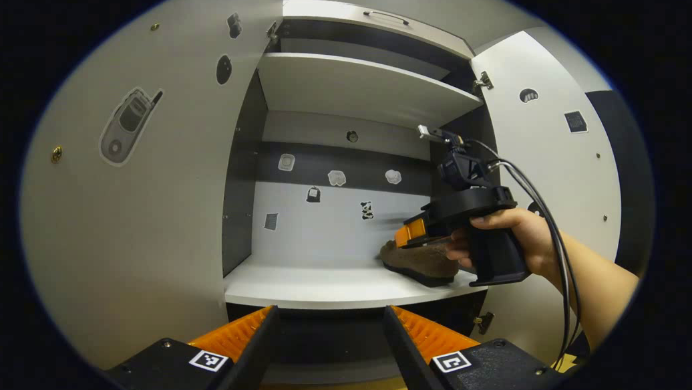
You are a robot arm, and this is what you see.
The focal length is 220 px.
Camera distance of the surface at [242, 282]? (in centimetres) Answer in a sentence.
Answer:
Seen from the camera, the surface at [242, 282] lies at a depth of 26.5 centimetres.
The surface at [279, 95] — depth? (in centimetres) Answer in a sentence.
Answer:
The surface at [279, 95] sits 43.9 centimetres from the camera.
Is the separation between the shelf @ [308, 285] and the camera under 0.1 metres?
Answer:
no
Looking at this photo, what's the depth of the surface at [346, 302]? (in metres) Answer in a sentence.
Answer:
The distance from the camera to the surface at [346, 302] is 0.242 metres.
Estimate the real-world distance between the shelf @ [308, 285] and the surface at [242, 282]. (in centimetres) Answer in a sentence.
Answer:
From the shelf @ [308, 285] to the surface at [242, 282] it is 10.1 centimetres.
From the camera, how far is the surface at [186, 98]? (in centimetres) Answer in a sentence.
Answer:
Measured from the camera, the surface at [186, 98] is 10.9 centimetres away.
